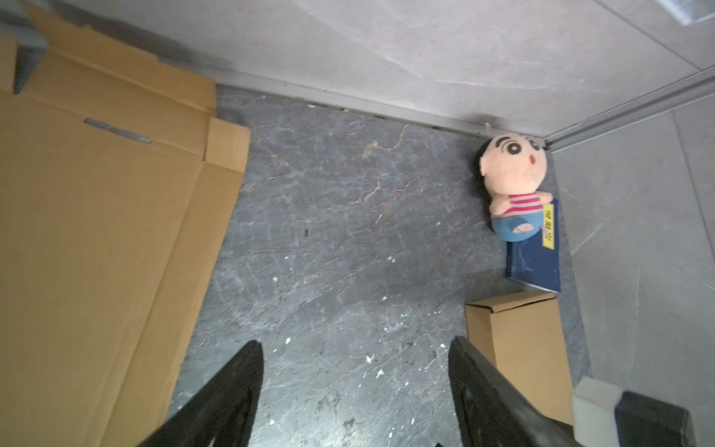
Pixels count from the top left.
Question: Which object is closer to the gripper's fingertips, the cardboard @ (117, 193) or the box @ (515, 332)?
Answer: The cardboard

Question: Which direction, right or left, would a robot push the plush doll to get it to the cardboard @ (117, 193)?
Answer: Left

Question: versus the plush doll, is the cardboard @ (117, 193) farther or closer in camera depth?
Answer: Closer

